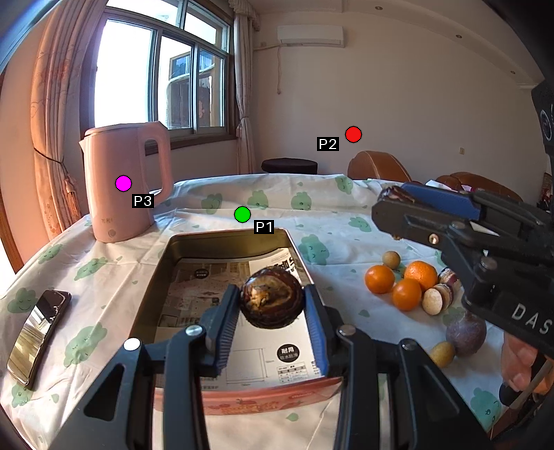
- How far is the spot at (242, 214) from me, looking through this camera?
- 0.40 metres
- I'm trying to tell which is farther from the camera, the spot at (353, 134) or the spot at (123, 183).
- the spot at (353, 134)
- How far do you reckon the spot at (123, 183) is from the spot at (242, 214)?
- 0.24 metres
